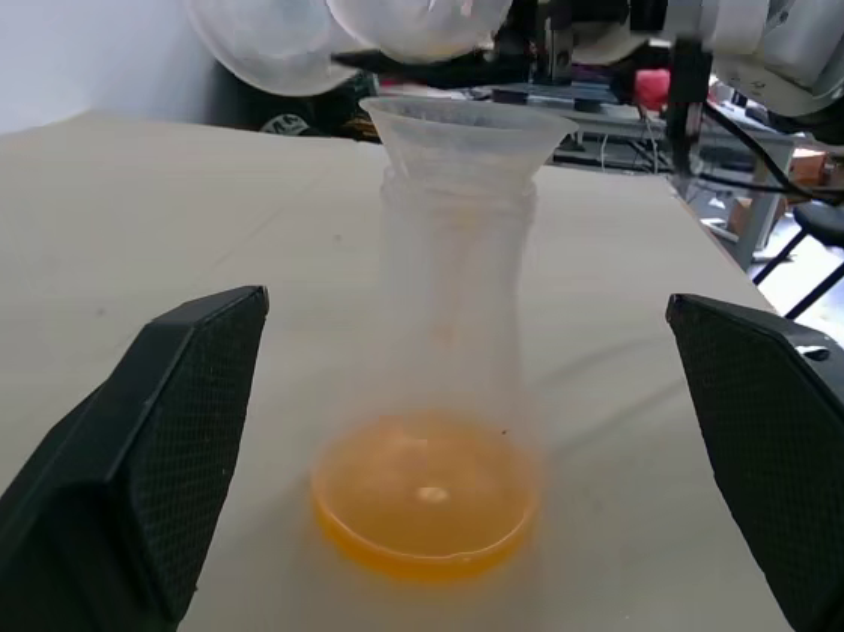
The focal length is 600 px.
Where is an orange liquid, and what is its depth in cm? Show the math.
Pixel: (425, 495)
Edge pixels: (313, 496), (536, 496)
Size in pixels = 536 - 313 = 223 px
Real size ≈ 8.5 cm
Distance from the camera = focal length × real size / size in pixels = 600 × 8.5 / 223 = 22.9 cm
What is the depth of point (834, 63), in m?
0.26
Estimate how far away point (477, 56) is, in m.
0.21
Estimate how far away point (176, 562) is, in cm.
6.6
